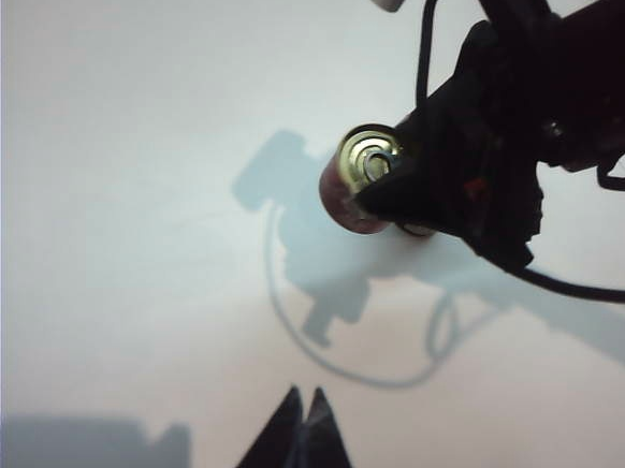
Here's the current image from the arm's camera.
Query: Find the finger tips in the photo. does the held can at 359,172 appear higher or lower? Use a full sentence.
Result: In the photo, the held can at 359,172 appears higher than the finger tips.
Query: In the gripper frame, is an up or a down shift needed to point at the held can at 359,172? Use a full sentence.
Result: To aim directly at the held can at 359,172, the end effector must shift, in its own frame, down.
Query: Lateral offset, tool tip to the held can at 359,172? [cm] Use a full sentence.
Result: To be in line with the held can at 359,172, the fingertips should slide 1.1 cm right.
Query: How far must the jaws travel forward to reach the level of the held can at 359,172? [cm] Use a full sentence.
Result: Projected onto the approach axis, the distance from the fingertips to the held can at 359,172 comes to 16.9 cm.
